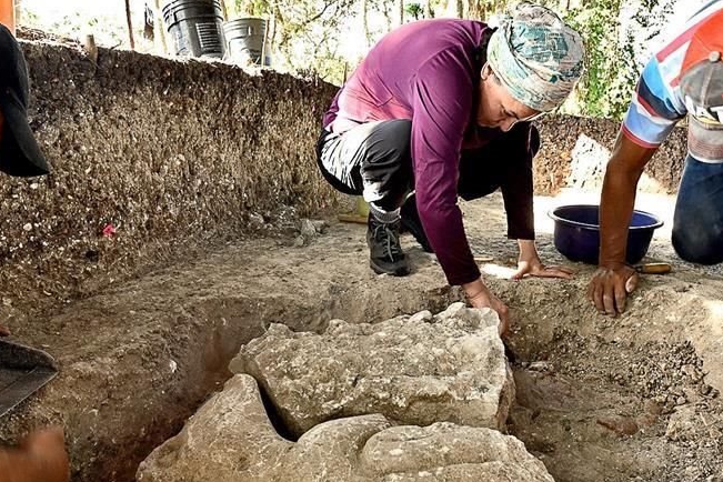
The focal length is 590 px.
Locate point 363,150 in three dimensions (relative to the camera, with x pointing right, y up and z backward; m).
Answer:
(0.00, 0.33, -2.19)

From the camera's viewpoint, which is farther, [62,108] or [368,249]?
[368,249]

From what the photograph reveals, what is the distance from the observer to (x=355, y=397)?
1.37 m

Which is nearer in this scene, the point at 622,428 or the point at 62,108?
the point at 622,428

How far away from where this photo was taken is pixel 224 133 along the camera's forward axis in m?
2.91

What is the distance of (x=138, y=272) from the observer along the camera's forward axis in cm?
218

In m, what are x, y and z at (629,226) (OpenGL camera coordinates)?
(0.93, 0.05, -2.12)

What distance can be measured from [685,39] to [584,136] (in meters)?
4.00

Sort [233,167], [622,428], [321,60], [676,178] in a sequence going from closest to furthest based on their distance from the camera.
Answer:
[622,428]
[233,167]
[676,178]
[321,60]

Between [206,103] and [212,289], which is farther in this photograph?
[206,103]

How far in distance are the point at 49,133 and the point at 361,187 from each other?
3.72 feet

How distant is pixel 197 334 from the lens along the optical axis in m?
1.83

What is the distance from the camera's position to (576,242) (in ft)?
7.56

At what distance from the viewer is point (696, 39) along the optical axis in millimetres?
1565

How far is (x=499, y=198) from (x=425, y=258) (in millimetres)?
2597

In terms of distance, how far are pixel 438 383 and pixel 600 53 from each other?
582 cm

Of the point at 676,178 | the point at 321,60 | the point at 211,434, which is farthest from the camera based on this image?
the point at 321,60

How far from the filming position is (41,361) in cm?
139

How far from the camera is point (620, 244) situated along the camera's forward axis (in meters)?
2.06

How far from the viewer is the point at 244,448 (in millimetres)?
1173

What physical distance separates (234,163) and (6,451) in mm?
2269

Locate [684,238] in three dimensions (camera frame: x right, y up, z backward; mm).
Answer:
(1303, 6, -2472)

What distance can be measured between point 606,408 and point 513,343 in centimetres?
41
